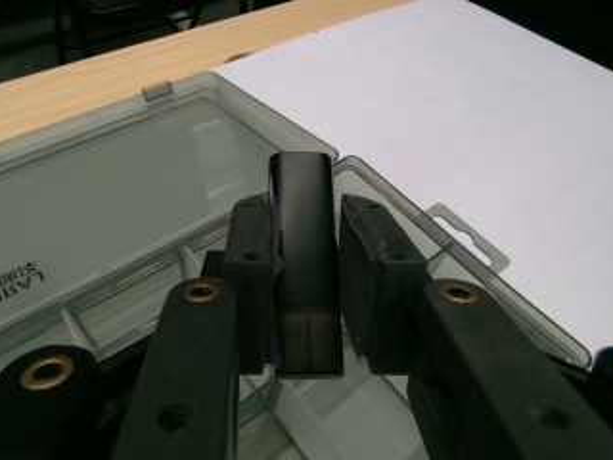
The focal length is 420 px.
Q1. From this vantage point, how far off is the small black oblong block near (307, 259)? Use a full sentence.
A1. The depth of the small black oblong block near (307, 259) is 0.094m.

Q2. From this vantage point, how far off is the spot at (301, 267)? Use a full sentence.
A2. The depth of the spot at (301, 267) is 0.093m.

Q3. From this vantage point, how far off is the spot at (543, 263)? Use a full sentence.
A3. The depth of the spot at (543, 263) is 0.237m.

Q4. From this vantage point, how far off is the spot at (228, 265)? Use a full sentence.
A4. The depth of the spot at (228, 265) is 0.075m.

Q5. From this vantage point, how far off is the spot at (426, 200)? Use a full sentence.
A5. The depth of the spot at (426, 200) is 0.254m.

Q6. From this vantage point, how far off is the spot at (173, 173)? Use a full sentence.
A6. The depth of the spot at (173, 173) is 0.232m.

